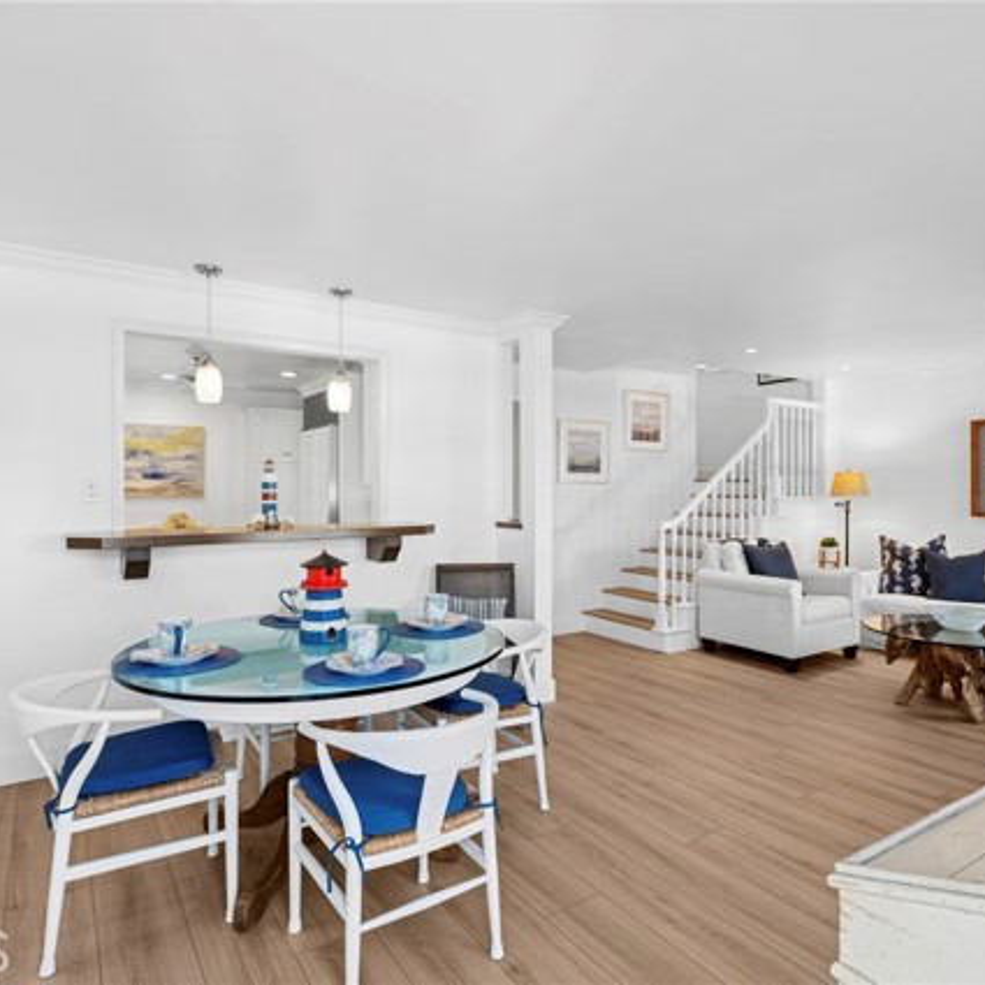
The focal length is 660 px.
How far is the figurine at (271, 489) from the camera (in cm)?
357.6
